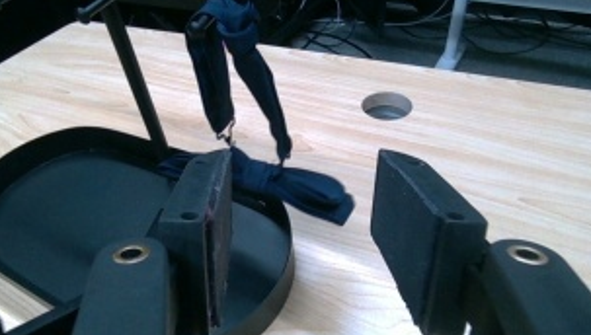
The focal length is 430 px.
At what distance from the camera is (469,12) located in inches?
75.31

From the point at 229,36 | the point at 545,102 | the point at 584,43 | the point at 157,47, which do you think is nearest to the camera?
the point at 229,36

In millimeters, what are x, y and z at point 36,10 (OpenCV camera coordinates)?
(-745, -451, 1164)

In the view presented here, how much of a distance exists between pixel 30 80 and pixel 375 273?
20.22 inches

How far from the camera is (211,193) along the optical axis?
84 mm

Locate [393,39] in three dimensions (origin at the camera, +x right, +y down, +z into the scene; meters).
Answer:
(0.415, -0.550, 1.852)

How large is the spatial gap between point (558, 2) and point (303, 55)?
4.124 ft

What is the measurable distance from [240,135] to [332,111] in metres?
0.10

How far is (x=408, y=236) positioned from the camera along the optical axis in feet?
0.29

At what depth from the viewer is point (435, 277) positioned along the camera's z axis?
0.08 metres

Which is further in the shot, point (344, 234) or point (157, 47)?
point (157, 47)

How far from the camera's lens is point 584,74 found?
156.4cm

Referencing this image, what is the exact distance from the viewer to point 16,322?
11.13 inches

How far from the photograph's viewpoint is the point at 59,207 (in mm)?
360

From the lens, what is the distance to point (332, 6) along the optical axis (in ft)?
6.46

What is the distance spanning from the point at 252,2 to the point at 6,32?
115.6cm

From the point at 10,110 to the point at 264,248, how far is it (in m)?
0.39

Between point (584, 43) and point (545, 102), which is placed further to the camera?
point (584, 43)

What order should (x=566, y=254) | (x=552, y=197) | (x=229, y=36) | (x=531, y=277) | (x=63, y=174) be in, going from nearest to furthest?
(x=531, y=277)
(x=229, y=36)
(x=566, y=254)
(x=552, y=197)
(x=63, y=174)

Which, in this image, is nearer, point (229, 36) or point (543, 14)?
point (229, 36)

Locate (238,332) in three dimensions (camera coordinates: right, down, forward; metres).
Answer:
(-0.033, 0.096, 0.244)

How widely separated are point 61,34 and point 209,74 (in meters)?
0.57

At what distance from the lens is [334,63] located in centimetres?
50.7
